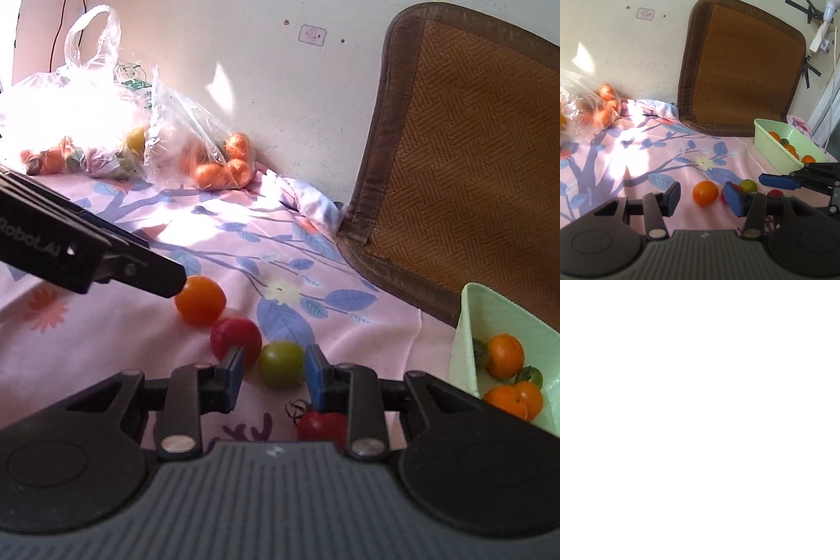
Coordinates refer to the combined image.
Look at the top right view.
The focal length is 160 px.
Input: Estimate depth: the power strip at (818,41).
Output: 12.8 in
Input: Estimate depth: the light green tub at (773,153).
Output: 11.2 in
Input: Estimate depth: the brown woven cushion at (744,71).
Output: 14.1 in
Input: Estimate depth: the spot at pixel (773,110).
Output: 18.4 in
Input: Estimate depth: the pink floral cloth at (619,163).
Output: 7.4 in
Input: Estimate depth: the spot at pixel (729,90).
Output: 14.8 in
